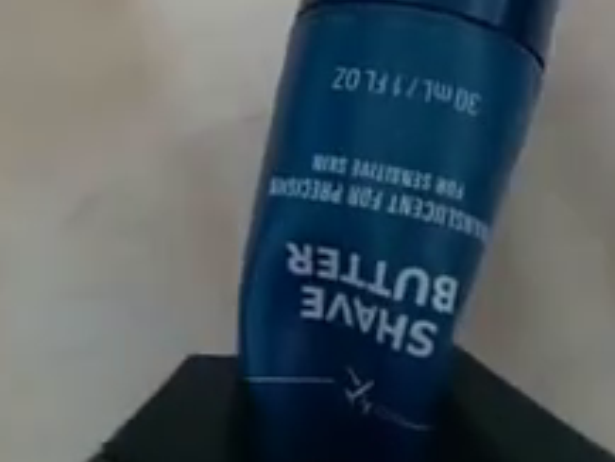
Check whether the distance from the camera to the spot at (205, 202) is below 200 millimetres. Reply YES or NO.
Answer:
YES
Check whether the distance from the camera to the dark navy tube @ (389, 179) is below 170 millimetres. Reply YES or NO.
Answer:
YES
Check whether the distance from the camera to the spot at (389, 253) is below 40 millimetres. Reply YES or NO.
Answer:
NO
